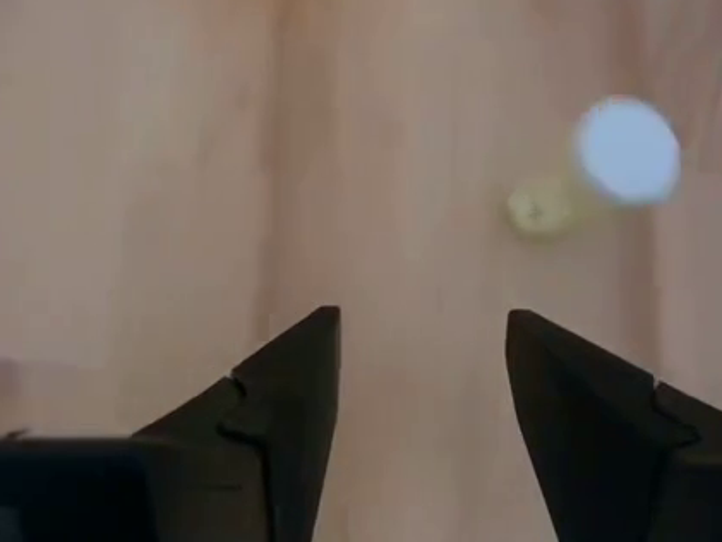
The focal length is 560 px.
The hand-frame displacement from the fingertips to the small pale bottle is 4.8 cm right, 2.8 cm up and 3.7 cm forward.
